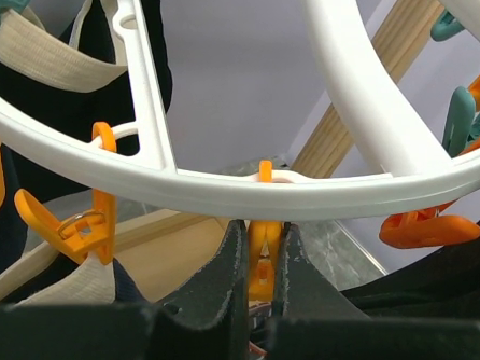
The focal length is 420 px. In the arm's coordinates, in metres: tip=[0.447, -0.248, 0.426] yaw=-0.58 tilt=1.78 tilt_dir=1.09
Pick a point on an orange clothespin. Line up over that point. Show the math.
Orange clothespin: at (87, 232)
Spot straight below the gripper: (271, 231)
Offset right in the picture ≈ -0.060 m
Offset up in the picture ≈ 0.006 m
Picture right, in the arm's axes = (cos(yaw), sin(yaw)) = (cos(-0.58), sin(-0.58)) = (0.836, -0.548)
Picture up, in the arm's axes = (-sin(yaw), cos(yaw)) = (0.548, 0.836)
Move = offset right × picture right + offset up × picture up = -0.060 × (0.836, -0.548) + 0.006 × (0.548, 0.836) = (-0.047, 0.038) m
Target = tip + move = (0.447, -0.248) + (-0.047, 0.038) = (0.400, -0.210) m
Distance to move = √((-0.047)² + 0.038²) = 0.060 m
Lined up to begin with (within 0.02 m)? 0.060 ≥ 0.02, so no
